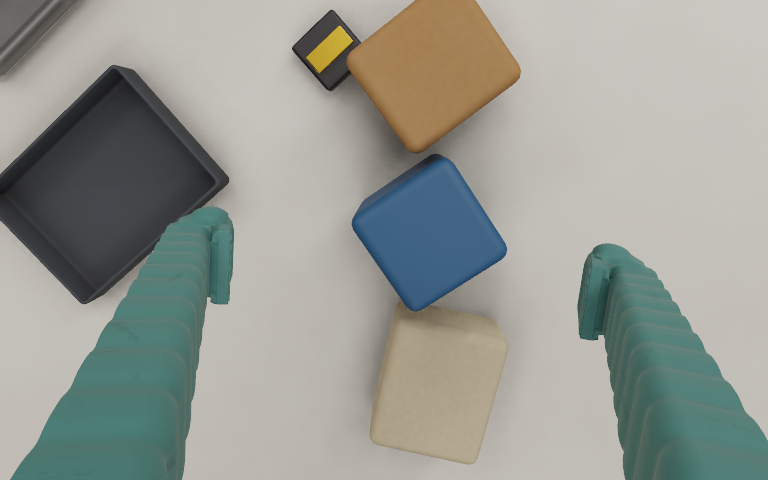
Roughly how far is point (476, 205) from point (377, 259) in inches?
2.92

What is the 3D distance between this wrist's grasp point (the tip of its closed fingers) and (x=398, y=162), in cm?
16.0

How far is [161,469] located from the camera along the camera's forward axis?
0.088 meters

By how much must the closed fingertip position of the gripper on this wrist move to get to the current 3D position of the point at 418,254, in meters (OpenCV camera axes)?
(0.010, -0.005, 0.052)

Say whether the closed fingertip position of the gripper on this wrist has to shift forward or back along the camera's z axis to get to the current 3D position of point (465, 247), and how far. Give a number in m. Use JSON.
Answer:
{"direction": "forward", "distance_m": 0.050}

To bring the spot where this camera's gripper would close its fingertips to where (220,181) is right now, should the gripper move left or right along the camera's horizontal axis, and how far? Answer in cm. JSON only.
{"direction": "left", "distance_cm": 14.2}

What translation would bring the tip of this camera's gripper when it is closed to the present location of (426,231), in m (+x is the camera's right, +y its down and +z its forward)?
(0.015, -0.020, 0.049)

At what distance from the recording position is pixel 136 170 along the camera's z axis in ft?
1.468

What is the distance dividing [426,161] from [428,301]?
105mm

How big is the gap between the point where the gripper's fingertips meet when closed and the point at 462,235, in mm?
65

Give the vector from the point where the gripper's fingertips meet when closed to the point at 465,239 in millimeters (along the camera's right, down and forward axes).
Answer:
(41, -15, 49)

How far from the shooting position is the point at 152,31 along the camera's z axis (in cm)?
42.8

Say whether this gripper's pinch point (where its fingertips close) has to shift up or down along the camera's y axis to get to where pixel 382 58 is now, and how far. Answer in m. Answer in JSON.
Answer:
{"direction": "up", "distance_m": 0.130}

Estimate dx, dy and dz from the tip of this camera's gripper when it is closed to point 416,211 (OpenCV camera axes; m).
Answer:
(0.009, -0.033, 0.047)

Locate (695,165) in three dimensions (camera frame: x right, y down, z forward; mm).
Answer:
(253, -60, 435)

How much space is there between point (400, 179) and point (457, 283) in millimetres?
89

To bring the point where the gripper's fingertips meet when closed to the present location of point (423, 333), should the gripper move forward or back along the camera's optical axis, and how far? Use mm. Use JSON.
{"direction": "forward", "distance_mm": 105}

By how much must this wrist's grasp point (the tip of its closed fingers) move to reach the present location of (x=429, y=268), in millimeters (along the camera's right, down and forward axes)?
(18, 4, 54)

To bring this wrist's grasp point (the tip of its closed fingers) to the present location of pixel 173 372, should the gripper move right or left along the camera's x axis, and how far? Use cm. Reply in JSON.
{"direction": "left", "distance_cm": 5.9}

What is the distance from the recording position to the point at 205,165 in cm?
42.0
